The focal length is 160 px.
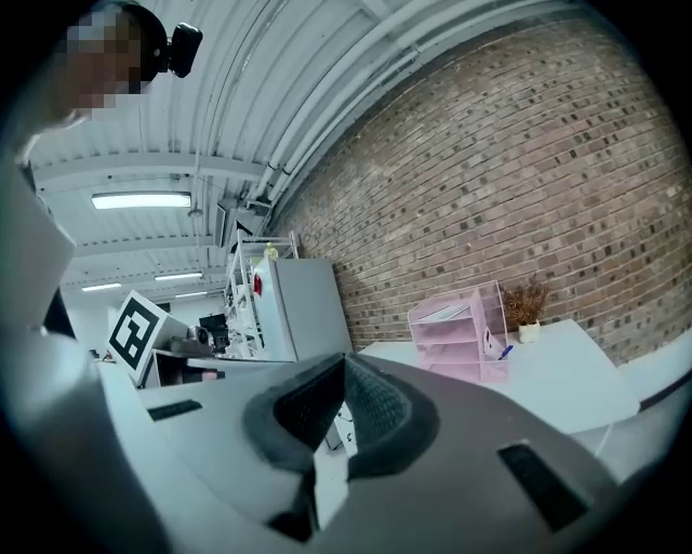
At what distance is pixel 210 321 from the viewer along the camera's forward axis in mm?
4935

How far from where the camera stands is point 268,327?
1077 millimetres

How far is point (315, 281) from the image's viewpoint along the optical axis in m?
1.18

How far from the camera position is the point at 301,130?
1.21 m

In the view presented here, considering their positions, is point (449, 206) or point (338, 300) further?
point (338, 300)

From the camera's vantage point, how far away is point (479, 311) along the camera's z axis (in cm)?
50.2

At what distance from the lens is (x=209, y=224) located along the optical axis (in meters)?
2.26

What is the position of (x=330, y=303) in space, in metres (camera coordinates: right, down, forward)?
(-0.123, 0.207, 1.221)

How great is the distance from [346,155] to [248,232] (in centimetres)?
158.9

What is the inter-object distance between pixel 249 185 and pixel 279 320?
76.95 inches

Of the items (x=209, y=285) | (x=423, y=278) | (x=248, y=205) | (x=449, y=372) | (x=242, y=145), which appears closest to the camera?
(x=449, y=372)

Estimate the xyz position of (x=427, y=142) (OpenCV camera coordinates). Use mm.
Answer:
(475, -785, 740)

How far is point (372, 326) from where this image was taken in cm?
118.5

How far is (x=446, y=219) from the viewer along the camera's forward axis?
29.90 inches

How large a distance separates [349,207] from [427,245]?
2.216 feet

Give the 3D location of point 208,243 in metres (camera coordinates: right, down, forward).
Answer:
(-2.618, -0.609, 2.519)

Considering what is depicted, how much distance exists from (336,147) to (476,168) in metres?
1.16

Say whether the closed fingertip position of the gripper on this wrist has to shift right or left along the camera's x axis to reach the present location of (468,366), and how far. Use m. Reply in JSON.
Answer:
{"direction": "right", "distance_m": 0.459}

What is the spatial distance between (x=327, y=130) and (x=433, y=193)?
3.323 ft

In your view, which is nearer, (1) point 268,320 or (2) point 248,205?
(1) point 268,320

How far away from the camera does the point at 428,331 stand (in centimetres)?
51.2

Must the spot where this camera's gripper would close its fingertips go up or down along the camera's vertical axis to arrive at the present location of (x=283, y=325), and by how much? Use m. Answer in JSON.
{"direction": "down", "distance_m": 0.245}

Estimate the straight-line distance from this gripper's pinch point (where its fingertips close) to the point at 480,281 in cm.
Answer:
87.5

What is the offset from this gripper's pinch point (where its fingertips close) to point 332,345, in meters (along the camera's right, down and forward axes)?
(-0.095, 0.450, 1.019)

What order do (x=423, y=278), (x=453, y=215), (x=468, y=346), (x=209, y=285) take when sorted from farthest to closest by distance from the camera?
(x=209, y=285), (x=423, y=278), (x=453, y=215), (x=468, y=346)

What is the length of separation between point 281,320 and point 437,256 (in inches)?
38.19
